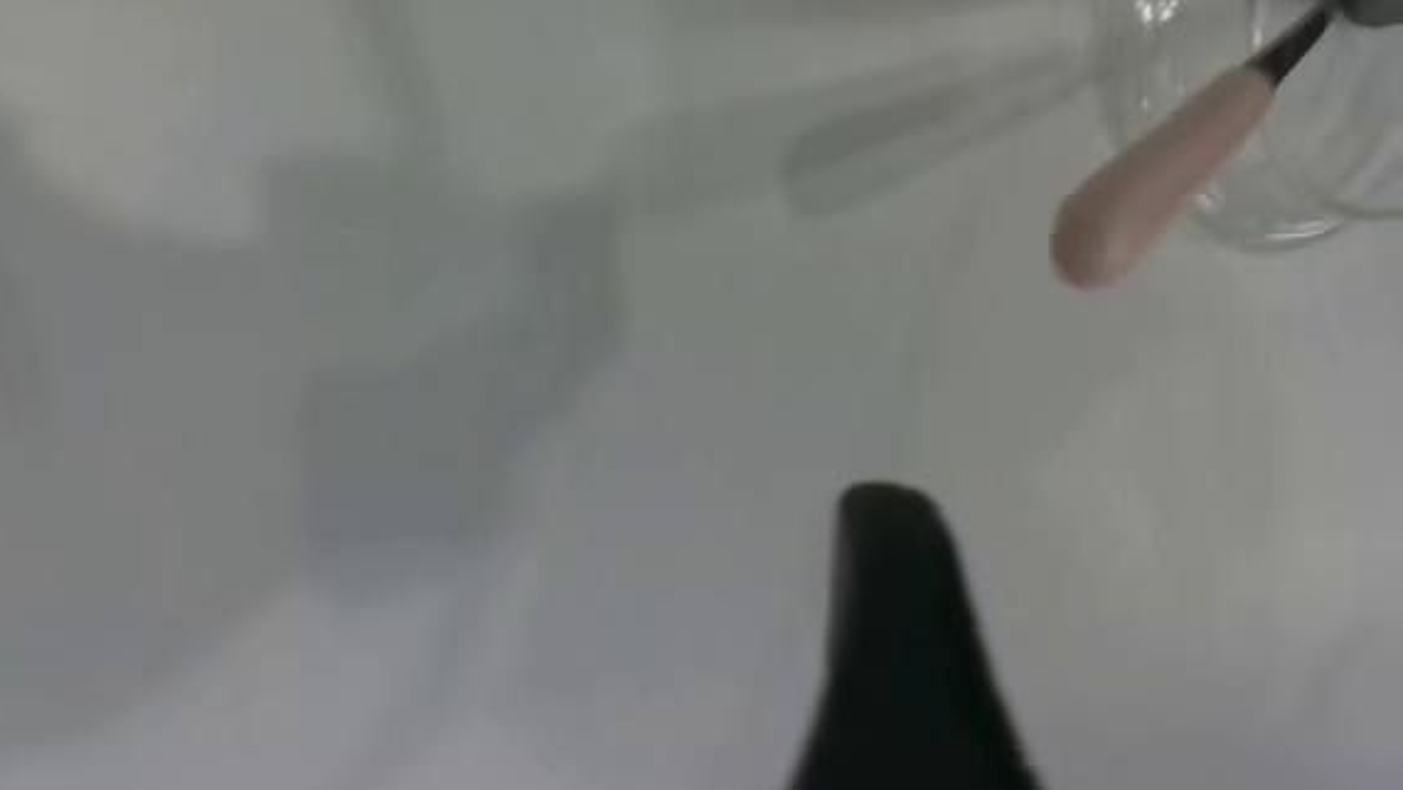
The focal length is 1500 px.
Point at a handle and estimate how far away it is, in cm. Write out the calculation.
Position in the image: (1121, 210)
Opposite edges: (1133, 144), (1188, 200)
Size in pixels = √((1188 - 1133)² + (200 - 144)²) = 78 px
Physical size ≈ 1.0 cm
Distance = focal length · physical size / size in pixels = 1500 · 1.0 / 78 = 19.2 cm
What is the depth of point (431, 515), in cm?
20.3
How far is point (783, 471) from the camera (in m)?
0.23
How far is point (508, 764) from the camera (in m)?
0.22
